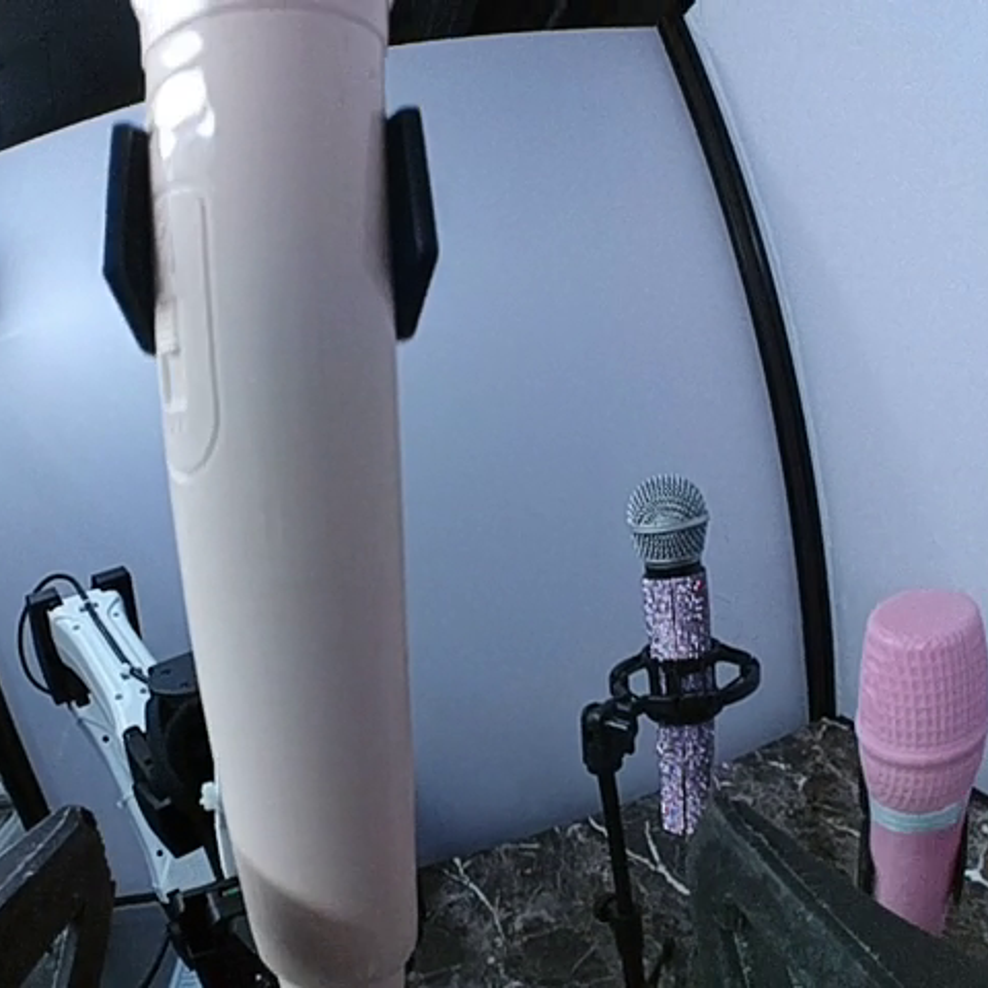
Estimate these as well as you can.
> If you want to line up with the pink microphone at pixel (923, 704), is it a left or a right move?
right
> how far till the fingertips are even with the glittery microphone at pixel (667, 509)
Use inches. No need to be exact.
11 in
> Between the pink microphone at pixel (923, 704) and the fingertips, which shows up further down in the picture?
the fingertips
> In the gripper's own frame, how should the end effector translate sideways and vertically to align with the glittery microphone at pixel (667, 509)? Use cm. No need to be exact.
15 cm to the right, 9 cm down
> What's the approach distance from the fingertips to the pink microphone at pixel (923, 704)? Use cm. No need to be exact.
5 cm
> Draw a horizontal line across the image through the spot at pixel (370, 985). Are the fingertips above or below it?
above
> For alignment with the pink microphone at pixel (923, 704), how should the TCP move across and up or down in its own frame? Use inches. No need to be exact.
6 in to the right, 1 in down
